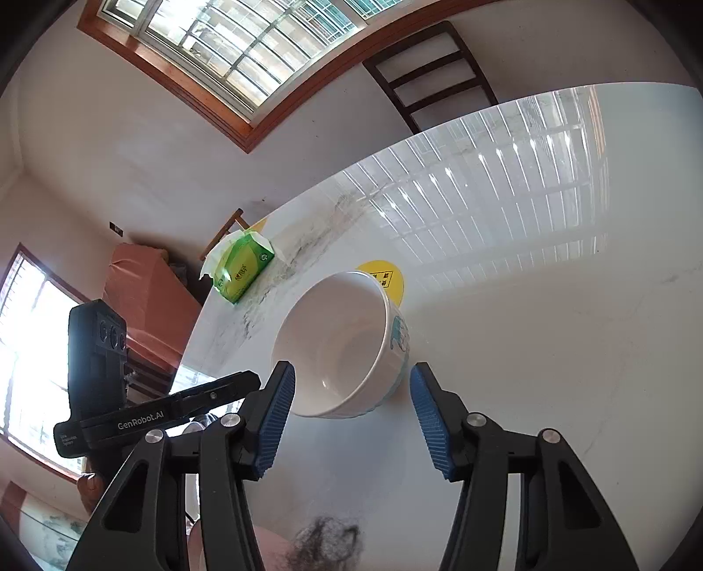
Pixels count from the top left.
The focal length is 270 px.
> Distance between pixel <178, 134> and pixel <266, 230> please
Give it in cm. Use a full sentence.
In the real scene, pixel <178, 134> and pixel <266, 230> are separated by 102.9 centimetres, point to point.
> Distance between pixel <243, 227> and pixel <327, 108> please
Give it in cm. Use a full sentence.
In the real scene, pixel <243, 227> and pixel <327, 108> are separated by 82.9 centimetres, point to point.
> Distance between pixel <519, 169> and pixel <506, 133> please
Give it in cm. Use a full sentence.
In the real scene, pixel <519, 169> and pixel <506, 133> are separated by 8.6 centimetres, point to point.
